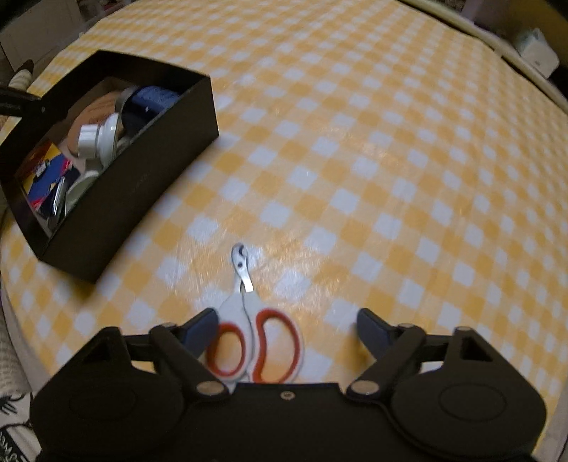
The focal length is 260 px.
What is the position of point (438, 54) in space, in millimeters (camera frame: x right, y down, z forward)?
(228, -293, 275)

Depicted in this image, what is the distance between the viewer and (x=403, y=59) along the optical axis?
0.27 m

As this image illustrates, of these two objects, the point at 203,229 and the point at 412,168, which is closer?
the point at 203,229

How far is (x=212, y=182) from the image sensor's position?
20.6 centimetres

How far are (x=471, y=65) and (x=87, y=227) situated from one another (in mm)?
525

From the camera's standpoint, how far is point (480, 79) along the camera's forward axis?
26.1 cm

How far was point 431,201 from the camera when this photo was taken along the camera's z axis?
0.668ft

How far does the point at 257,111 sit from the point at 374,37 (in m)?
0.24

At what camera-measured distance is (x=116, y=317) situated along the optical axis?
16.4cm

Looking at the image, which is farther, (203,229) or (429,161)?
(429,161)

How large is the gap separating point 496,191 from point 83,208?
0.35m

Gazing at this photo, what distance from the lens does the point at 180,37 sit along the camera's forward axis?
0.897ft

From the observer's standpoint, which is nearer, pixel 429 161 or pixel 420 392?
pixel 420 392

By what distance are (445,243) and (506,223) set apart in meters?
0.09

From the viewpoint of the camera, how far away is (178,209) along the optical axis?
19.6cm

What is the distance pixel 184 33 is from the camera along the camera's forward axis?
0.28m

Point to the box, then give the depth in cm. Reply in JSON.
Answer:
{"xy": [141, 177], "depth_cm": 16.5}

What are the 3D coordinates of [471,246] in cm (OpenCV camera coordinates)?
(15.9, 0.0, 19.1)
